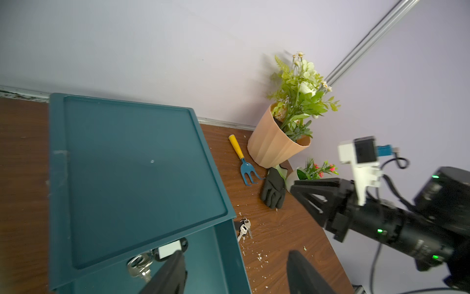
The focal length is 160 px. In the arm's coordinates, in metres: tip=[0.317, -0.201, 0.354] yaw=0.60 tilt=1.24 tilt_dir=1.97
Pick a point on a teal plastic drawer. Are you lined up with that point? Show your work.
Teal plastic drawer: at (137, 190)
Going straight down, the gripper lands at: (178, 279)
Offset right in the picture ≈ -0.067 m
Offset up in the picture ≈ 0.077 m
Picture right, in the arm's axes = (cos(yaw), sin(yaw)) = (cos(0.60), sin(0.60)) = (0.825, 0.565)
Picture up, in the arm's axes = (-sin(yaw), cos(yaw)) = (-0.565, 0.825)
Move = offset right · picture right + offset up · picture up = -0.067 · (0.825, 0.565) + 0.077 · (-0.565, 0.825) = (-0.099, 0.026) m
Target = tip + move = (0.317, -0.201) + (-0.099, 0.026) = (0.218, -0.175) m
Length of the move = √((-0.099)² + 0.026²) = 0.102 m
Lined up (within 0.02 m)? 0.102 ≥ 0.02, so no
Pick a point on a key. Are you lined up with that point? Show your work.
Key: at (243, 230)
Going straight down, the gripper lands at: (178, 279)
Offset right in the picture ≈ 0.220 m
Offset up in the picture ≈ 0.149 m
Picture right, in the arm's axes = (cos(yaw), sin(yaw)) = (cos(0.60), sin(0.60)) = (0.825, 0.565)
Picture up, in the arm's axes = (-sin(yaw), cos(yaw)) = (-0.565, 0.825)
Move = offset right · picture right + offset up · picture up = 0.220 · (0.825, 0.565) + 0.149 · (-0.565, 0.825) = (0.097, 0.247) m
Target = tip + move = (0.317, -0.201) + (0.097, 0.247) = (0.414, 0.046) m
Length of the move = √(0.097² + 0.247²) = 0.265 m
Lined up (within 0.02 m)? 0.265 ≥ 0.02, so no
